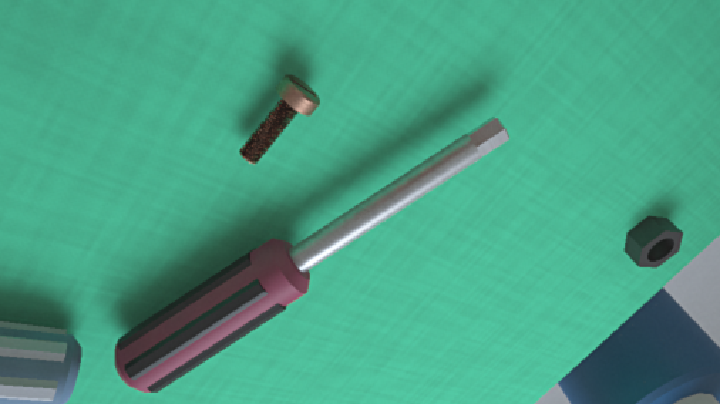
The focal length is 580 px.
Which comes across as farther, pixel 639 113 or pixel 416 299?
pixel 416 299

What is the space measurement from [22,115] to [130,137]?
2.4 cm

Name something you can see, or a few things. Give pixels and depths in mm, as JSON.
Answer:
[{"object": "nut", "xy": [648, 236], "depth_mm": 228}, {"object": "bolt", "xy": [281, 115], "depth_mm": 150}, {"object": "screwdriver", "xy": [275, 275], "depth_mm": 169}]

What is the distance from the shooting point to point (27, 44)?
131mm

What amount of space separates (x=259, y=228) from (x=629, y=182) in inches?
5.49

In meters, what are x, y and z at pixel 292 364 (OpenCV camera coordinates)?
(-0.026, 0.062, 0.225)

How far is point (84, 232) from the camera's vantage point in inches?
6.47

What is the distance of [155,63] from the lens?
0.141m

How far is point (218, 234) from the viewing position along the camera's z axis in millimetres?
177

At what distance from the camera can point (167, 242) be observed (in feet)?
0.571

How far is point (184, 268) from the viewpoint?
0.182 m

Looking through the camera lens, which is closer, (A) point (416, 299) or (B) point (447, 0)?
(B) point (447, 0)

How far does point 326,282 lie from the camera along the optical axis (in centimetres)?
20.3

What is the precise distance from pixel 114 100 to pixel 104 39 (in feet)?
0.051

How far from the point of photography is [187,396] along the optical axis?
219 millimetres

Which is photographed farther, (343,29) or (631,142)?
(631,142)

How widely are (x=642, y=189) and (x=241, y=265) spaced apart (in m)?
0.155

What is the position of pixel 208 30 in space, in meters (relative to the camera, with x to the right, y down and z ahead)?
(-0.036, -0.041, 0.140)
